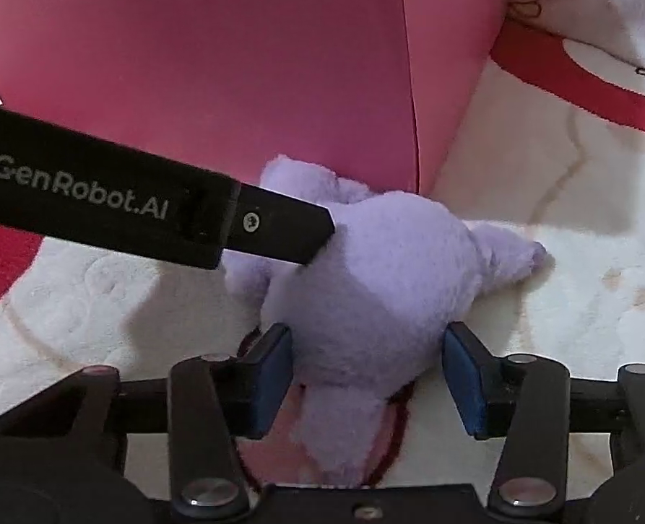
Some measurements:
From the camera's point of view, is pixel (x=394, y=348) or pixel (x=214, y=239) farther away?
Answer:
pixel (x=394, y=348)
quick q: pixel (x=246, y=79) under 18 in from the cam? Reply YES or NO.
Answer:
YES
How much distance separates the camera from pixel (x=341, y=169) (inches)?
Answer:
approximately 8.0 in
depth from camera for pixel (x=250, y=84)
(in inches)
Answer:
approximately 7.4 in
